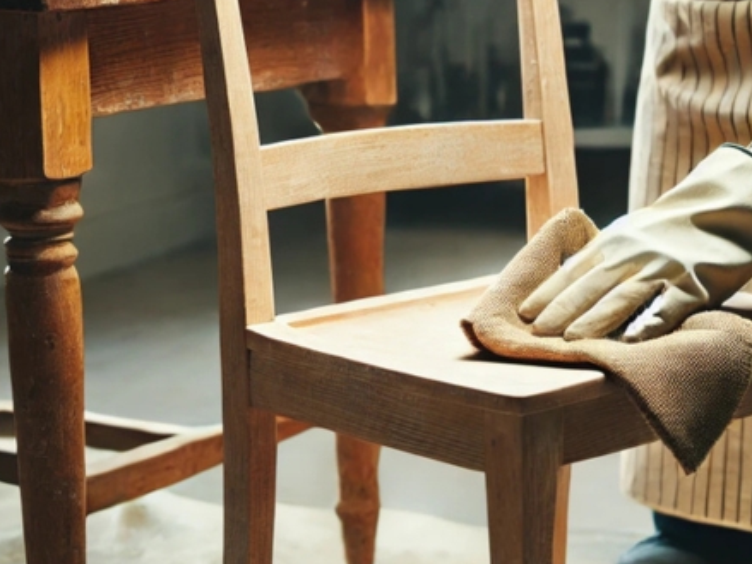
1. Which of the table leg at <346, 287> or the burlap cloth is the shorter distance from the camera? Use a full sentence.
Out of the table leg at <346, 287> and the burlap cloth, closest to the camera is the burlap cloth.
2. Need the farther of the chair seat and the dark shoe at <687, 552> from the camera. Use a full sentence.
Seen from the camera, of the chair seat and the dark shoe at <687, 552> the further one is the dark shoe.
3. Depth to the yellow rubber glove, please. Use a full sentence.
Measured from the camera, the yellow rubber glove is 1.71 m away.
